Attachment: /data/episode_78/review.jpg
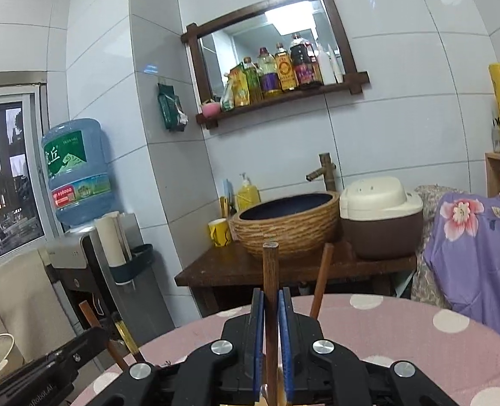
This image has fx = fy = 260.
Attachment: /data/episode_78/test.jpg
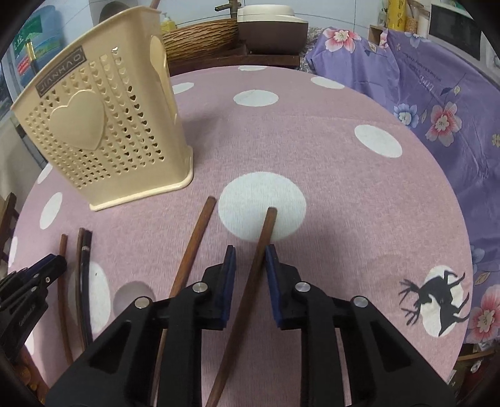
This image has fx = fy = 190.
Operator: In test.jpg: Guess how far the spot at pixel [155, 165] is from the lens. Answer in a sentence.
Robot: From where the picture was taken, the spot at pixel [155, 165] is about 5.7 inches away.
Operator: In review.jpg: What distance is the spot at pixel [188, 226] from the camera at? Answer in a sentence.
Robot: From where the picture was taken, the spot at pixel [188, 226] is about 41.0 inches away.
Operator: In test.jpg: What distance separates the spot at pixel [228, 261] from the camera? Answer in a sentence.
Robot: In camera coordinates, the spot at pixel [228, 261] has a depth of 3.9 inches.
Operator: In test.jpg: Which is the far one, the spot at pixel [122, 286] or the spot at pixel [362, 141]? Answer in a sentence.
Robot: Between the spot at pixel [122, 286] and the spot at pixel [362, 141], the object deeper in the scene is the spot at pixel [362, 141].
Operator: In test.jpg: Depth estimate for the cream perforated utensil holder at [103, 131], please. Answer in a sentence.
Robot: The range from the camera to the cream perforated utensil holder at [103, 131] is 4.0 inches.
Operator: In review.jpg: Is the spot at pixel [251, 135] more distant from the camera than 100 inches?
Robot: no
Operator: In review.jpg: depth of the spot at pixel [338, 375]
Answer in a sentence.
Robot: The spot at pixel [338, 375] appears at a camera distance of 2.2 inches.
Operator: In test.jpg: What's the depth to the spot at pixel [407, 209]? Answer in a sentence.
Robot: The z-distance from the camera to the spot at pixel [407, 209] is 5.5 inches.
